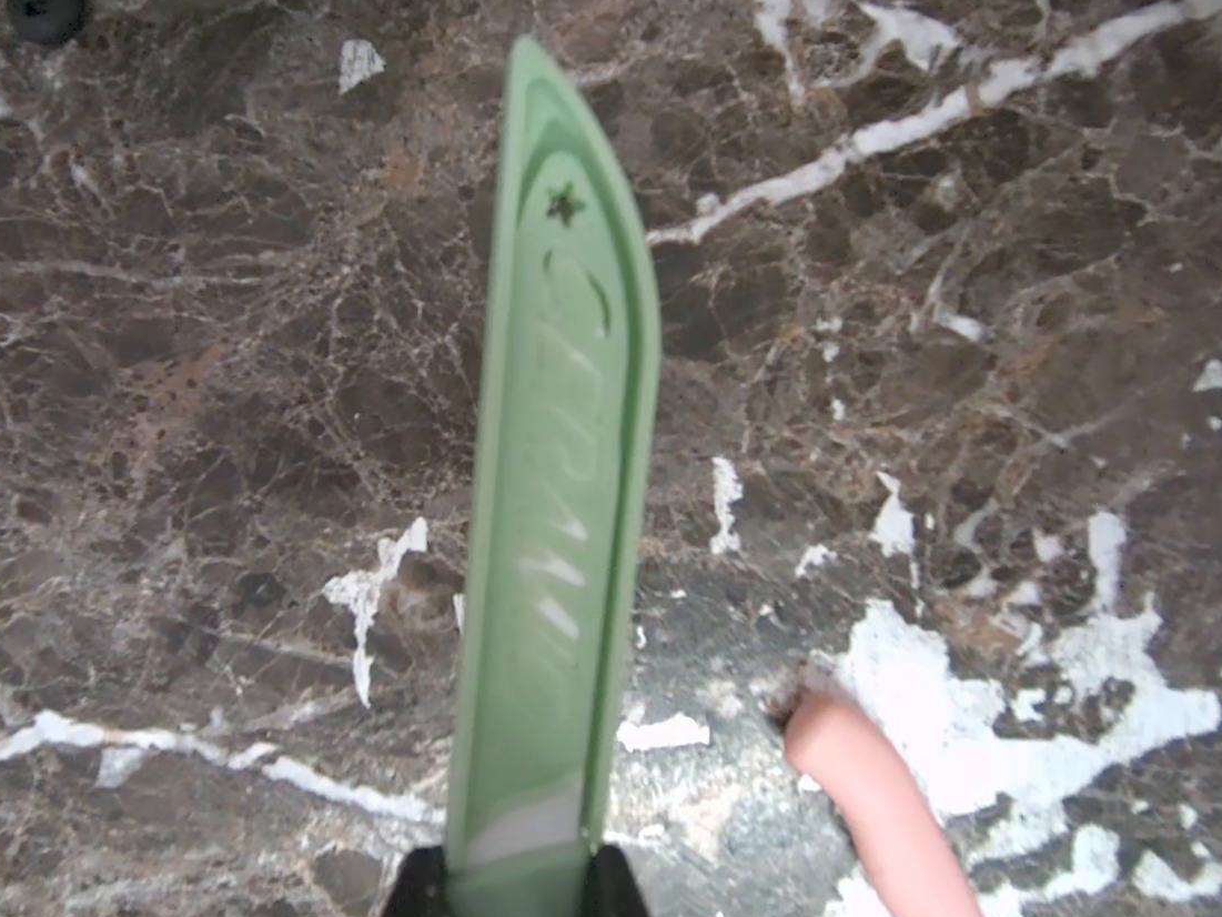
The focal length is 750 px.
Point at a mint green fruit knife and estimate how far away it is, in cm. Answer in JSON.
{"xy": [564, 164], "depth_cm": 7.4}
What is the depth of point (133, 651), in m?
0.171
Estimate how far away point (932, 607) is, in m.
0.166
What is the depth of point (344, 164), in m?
0.156
